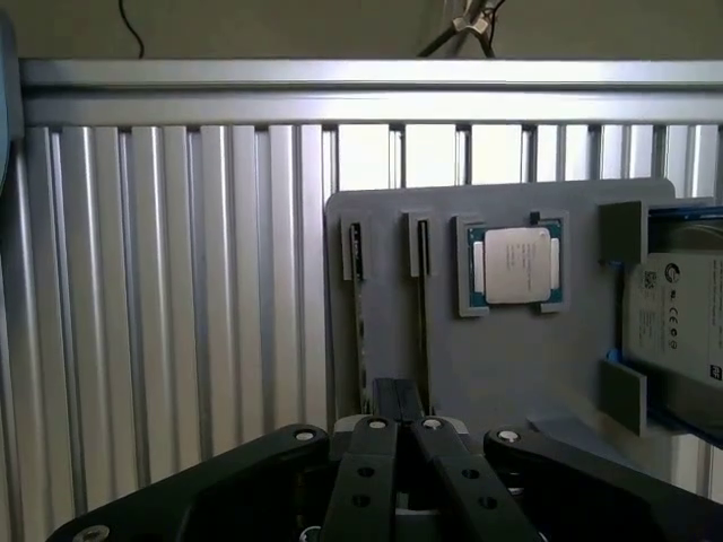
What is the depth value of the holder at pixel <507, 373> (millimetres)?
about 269 millimetres
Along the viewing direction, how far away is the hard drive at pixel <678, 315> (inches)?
about 8.6 inches
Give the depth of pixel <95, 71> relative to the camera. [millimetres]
about 255 millimetres
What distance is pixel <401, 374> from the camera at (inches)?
about 10.5 inches
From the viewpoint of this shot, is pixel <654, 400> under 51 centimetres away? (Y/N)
Y
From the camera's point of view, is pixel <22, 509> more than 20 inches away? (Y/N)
N
